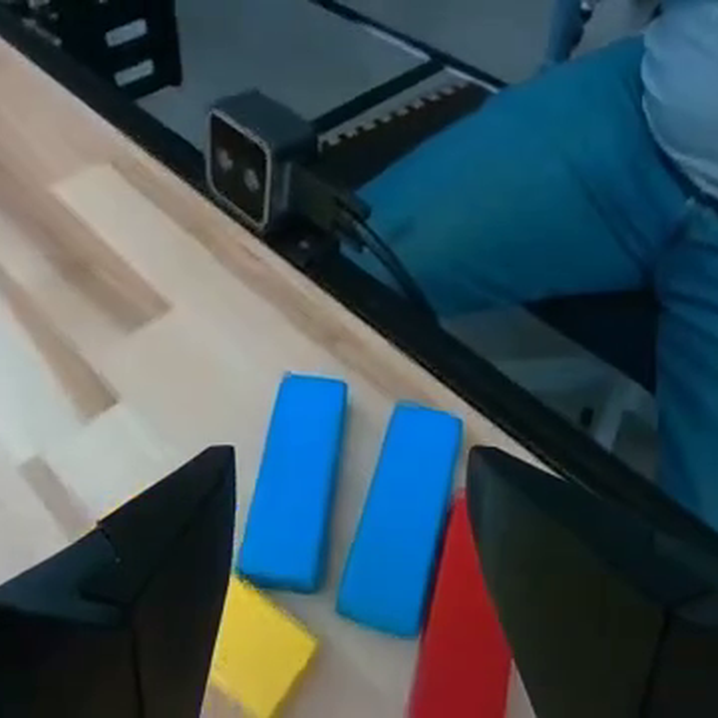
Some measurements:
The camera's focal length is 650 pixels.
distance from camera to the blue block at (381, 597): 7.3 inches.
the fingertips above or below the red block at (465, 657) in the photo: Above.
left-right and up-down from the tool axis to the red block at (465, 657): 1.4 inches right, 3.2 inches down.
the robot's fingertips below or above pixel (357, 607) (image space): Above.
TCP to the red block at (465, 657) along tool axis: 1.7 inches.
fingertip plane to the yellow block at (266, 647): 1.7 inches.
